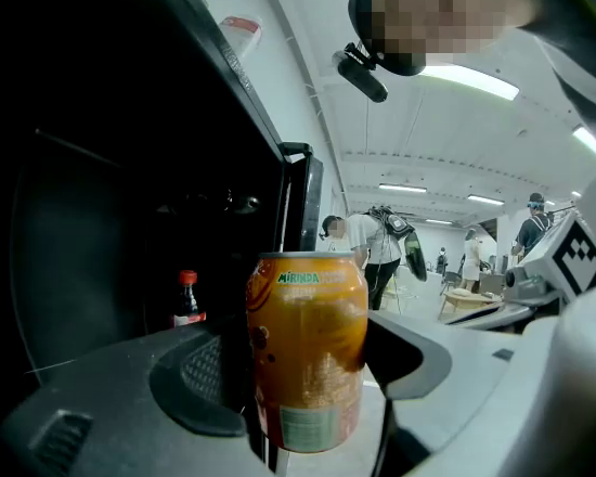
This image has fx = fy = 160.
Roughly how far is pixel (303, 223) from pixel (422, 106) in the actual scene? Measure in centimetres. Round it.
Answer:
260
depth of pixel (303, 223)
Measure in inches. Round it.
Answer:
10
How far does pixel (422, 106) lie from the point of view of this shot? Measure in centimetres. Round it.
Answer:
141
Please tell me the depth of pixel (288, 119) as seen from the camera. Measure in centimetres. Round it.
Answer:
128
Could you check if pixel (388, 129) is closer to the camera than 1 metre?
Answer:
no
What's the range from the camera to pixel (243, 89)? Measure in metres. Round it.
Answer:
0.11
